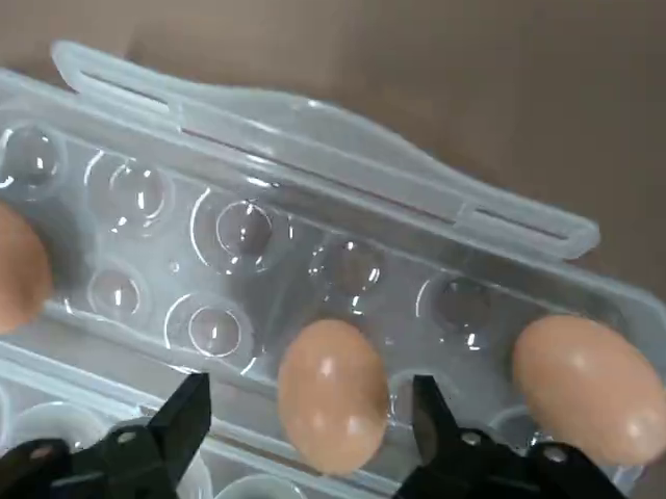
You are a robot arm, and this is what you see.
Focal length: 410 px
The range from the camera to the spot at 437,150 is 6.1 in.
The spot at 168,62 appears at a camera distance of 6.2 in.
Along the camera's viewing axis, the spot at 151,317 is 6.9 in out.
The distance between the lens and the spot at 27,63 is 6.3 in.
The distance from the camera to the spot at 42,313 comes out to 6.9 in.
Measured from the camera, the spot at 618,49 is 5.7 in away.
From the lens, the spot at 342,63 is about 6.0 in away.
